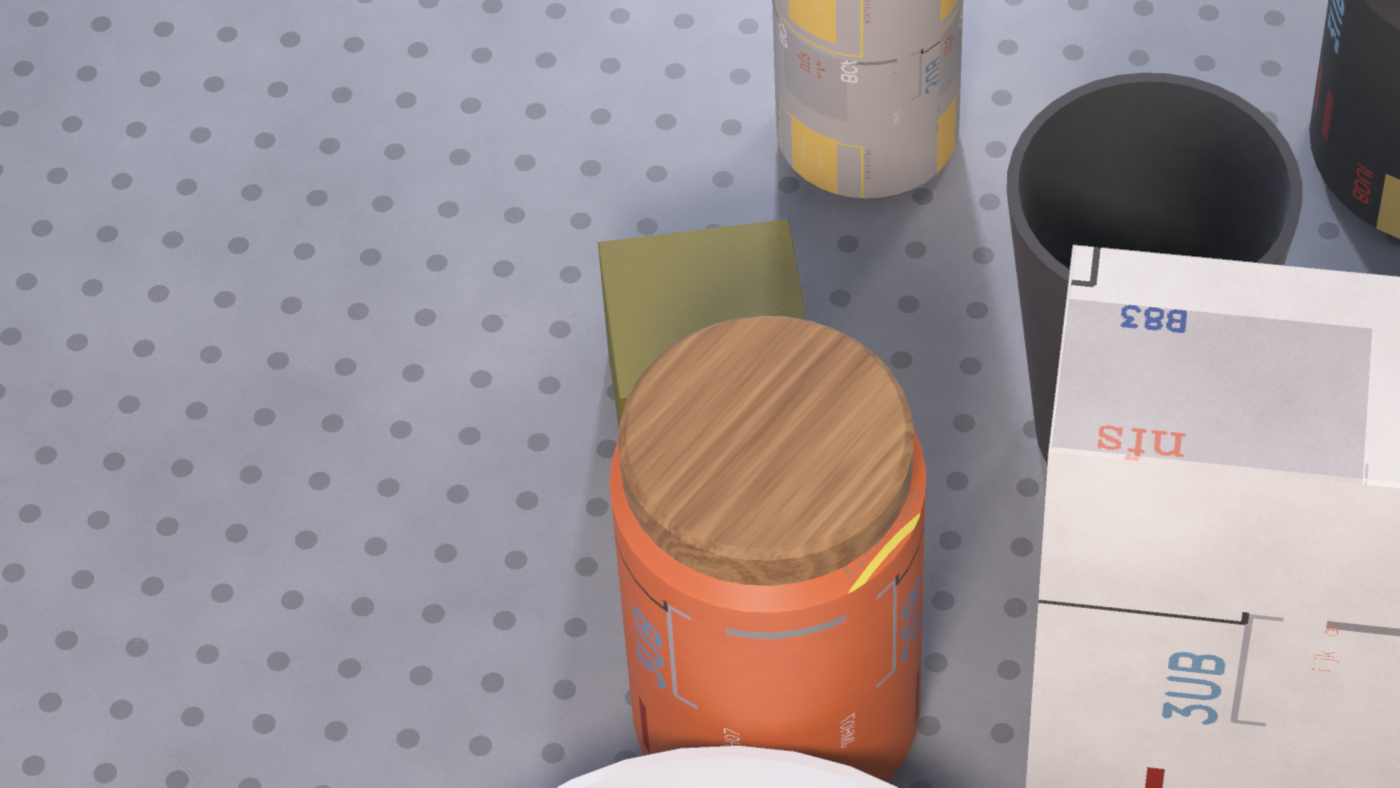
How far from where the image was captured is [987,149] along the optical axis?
44.35 inches

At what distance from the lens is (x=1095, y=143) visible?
1.014m

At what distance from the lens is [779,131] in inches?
43.98

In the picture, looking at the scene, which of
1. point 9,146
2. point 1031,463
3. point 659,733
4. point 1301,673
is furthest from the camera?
point 9,146

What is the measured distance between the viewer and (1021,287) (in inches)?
39.39

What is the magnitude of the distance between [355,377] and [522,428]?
0.167 ft

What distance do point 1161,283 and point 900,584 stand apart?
0.117 m

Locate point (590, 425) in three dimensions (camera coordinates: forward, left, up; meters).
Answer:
(1.076, 0.030, -0.009)

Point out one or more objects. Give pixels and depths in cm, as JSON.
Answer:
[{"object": "jar", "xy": [772, 546], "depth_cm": 89.6}]

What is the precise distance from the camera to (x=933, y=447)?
1068 mm

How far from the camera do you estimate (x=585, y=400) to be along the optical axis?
108.1cm

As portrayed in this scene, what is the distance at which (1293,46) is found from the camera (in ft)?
3.755

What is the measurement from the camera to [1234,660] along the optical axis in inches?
34.94

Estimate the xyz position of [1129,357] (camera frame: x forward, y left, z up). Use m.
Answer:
(0.842, -0.093, 0.008)

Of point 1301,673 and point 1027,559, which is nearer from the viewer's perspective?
point 1301,673

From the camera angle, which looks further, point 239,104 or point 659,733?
point 239,104

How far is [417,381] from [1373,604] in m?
0.326

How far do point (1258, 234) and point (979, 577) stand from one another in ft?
0.392
